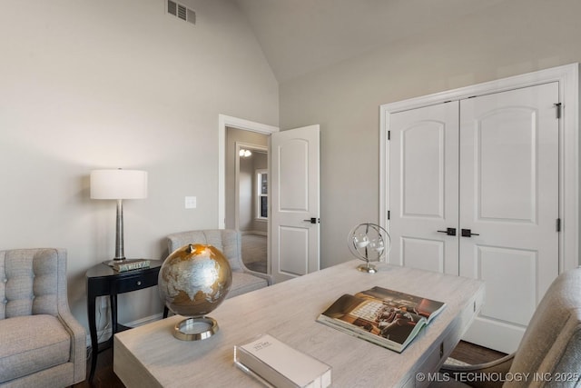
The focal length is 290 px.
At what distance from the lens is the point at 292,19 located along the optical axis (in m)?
3.29

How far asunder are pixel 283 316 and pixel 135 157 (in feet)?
7.36

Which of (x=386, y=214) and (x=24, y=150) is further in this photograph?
(x=386, y=214)

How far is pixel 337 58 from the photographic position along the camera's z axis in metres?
3.38

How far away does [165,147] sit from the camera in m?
2.88

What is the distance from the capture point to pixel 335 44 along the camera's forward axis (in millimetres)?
3258

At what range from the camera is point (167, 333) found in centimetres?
96

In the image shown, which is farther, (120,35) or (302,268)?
(302,268)

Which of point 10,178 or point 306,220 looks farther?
point 306,220

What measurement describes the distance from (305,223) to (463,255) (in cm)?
167

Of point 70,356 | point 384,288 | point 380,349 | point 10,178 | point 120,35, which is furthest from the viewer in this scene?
point 120,35

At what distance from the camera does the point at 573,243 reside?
2074mm

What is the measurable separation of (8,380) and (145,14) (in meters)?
2.92

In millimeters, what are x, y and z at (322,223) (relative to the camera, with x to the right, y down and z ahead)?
(392, 354, 3578)

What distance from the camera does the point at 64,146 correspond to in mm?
2283

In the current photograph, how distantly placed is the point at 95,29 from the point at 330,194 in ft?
8.95

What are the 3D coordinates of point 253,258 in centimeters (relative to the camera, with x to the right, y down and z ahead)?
(-73, 128, 584)

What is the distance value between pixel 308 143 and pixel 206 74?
4.46 feet

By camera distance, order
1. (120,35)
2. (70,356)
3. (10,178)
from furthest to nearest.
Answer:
(120,35), (10,178), (70,356)

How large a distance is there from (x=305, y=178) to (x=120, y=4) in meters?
2.45

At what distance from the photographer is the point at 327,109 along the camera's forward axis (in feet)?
11.5

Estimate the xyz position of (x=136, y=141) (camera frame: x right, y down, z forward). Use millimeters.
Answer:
(-1402, -480, 2680)

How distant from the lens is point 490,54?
2404 millimetres
